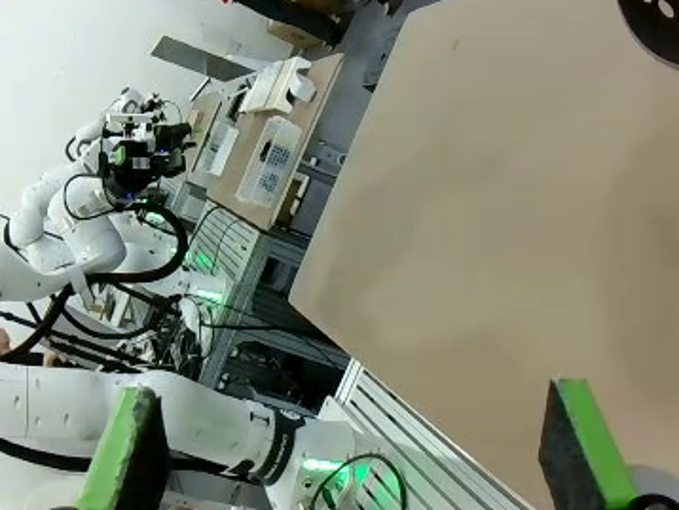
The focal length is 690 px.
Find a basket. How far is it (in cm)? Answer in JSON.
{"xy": [270, 169], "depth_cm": 249.6}
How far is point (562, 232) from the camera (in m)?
0.664
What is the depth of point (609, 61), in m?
0.688
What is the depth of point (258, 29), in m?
4.397
